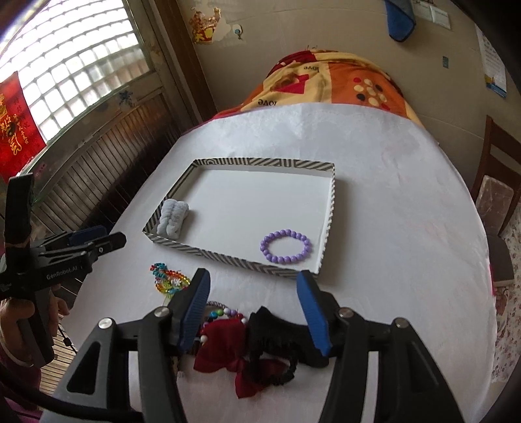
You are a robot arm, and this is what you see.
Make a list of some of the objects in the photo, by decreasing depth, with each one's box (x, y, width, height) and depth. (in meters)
1. orange patterned blanket: [214, 50, 208, 76], 0.467 m
2. white shallow box: [143, 158, 192, 120], 0.384 m
3. colorful bead bracelet: [150, 263, 40, 34], 0.299 m
4. purple bead bracelet: [260, 229, 52, 35], 0.281 m
5. colorful bead bracelet: [200, 301, 47, 43], 0.240 m
6. dark red bow: [193, 319, 94, 79], 0.197 m

